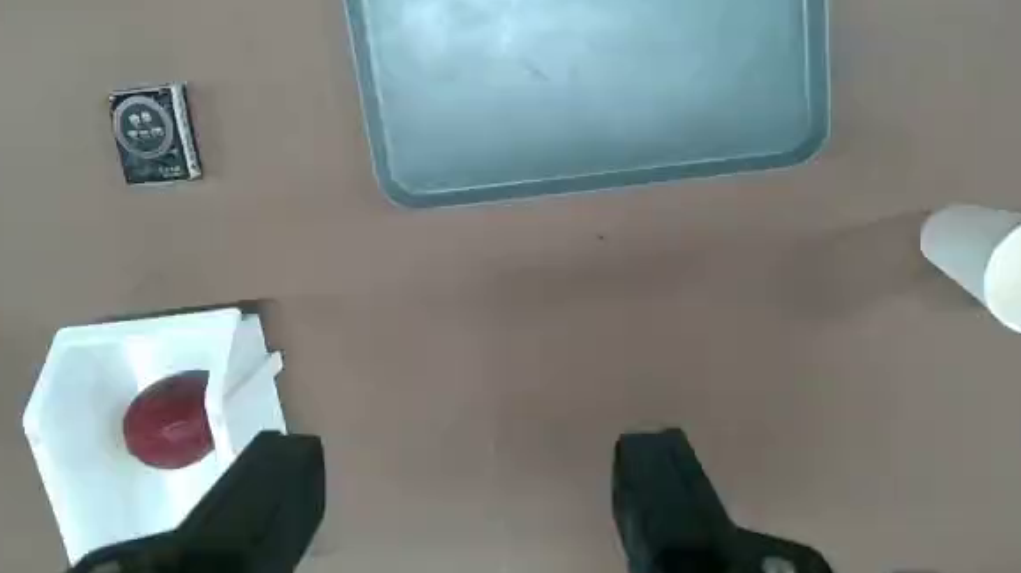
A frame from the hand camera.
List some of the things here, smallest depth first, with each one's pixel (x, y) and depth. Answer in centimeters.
1. small black box: [152, 131], 52.9 cm
2. dark red ball: [166, 425], 54.4 cm

